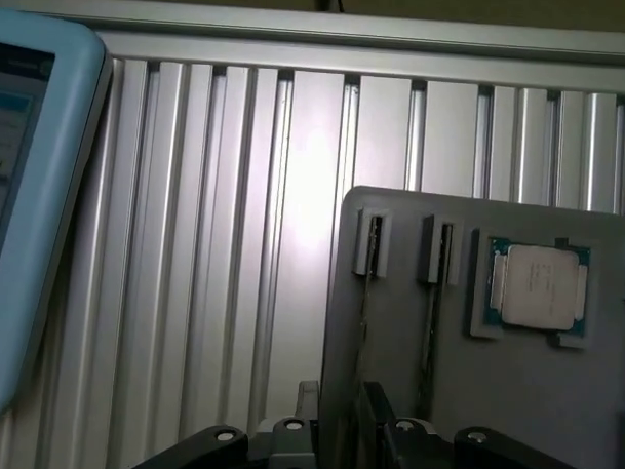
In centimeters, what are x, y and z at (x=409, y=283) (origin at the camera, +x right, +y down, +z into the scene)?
(5.4, 2.7, 22.3)

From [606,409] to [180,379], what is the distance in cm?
23.5

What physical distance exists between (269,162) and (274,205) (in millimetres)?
25

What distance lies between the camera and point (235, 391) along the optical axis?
0.744ft

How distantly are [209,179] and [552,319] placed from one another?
20.2 centimetres

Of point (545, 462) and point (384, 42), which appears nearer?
point (545, 462)

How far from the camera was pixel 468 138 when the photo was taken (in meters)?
0.235

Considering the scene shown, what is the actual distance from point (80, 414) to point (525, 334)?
25.5 cm

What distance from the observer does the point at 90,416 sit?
0.742 ft

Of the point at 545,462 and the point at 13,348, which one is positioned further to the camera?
the point at 13,348

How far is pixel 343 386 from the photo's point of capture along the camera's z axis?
22.0 centimetres

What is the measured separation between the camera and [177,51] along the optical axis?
241 millimetres

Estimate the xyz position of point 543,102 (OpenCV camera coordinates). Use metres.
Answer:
(0.135, -0.078, 0.237)

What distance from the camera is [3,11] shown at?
20.9 centimetres

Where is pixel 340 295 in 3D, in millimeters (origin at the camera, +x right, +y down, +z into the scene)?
(15, 34, 225)

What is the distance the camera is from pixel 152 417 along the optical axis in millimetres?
226

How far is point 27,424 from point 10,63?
200mm

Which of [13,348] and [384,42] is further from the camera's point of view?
[384,42]

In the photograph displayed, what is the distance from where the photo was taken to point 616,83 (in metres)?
0.237

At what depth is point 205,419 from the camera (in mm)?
226

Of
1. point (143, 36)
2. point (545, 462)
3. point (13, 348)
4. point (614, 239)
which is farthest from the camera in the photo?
point (143, 36)

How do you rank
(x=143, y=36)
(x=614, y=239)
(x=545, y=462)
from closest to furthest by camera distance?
(x=545, y=462)
(x=614, y=239)
(x=143, y=36)

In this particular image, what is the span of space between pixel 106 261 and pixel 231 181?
87 millimetres
